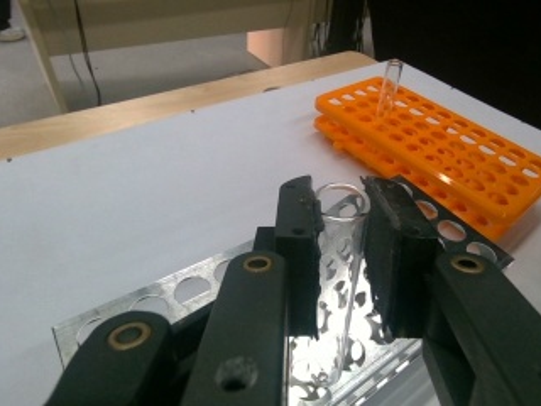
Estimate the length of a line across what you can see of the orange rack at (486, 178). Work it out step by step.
Actual span ≈ 24.0 cm
Edge pixels: (334, 91), (530, 206)
Span in pixels = sqrt((530 - 334)^2 + (206 - 91)^2) = 227 px
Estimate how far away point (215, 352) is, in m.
0.051
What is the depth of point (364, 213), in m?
0.097
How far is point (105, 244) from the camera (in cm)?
30.0
